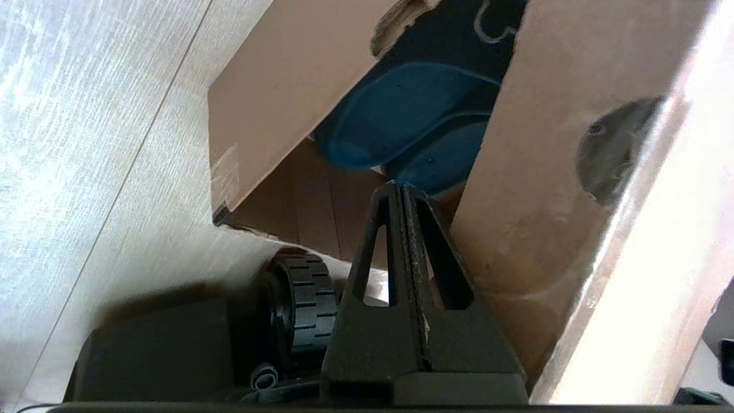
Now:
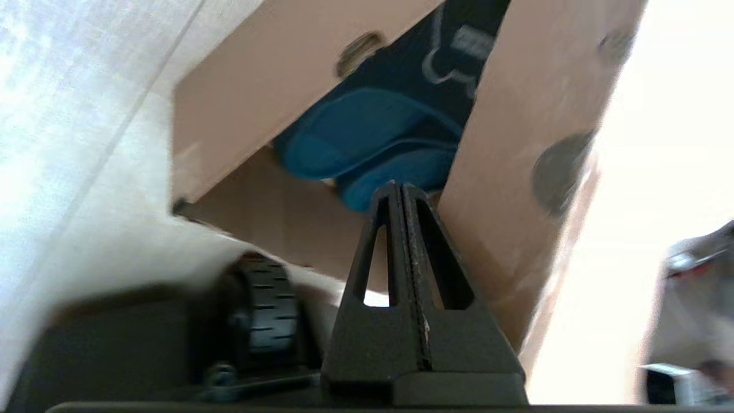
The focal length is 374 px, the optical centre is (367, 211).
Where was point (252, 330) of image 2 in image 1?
[294, 329]
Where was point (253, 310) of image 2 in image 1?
[294, 308]
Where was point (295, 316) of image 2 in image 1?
[337, 313]
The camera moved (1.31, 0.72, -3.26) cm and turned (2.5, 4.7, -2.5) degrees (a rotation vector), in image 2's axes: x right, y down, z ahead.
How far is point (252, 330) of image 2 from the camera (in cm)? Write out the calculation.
Same point in image 1: (294, 329)
Lens distortion: small
Corrected for the turn = (294, 329) rotated by (-2.5, -4.7, 2.5) degrees = (255, 346)
Disparity in y = 346 − 330 = 16 px
Pixels from centre = 346 − 211 = 135 px
Depth = (focal length × move down − pixels from centre × move ahead) ÷ disparity = (374 × 0.72 − 135 × (-3.26)) ÷ 16 = (269.28 − (-440.1)) ÷ 16 = 709.38 ÷ 16 = 44.3 cm
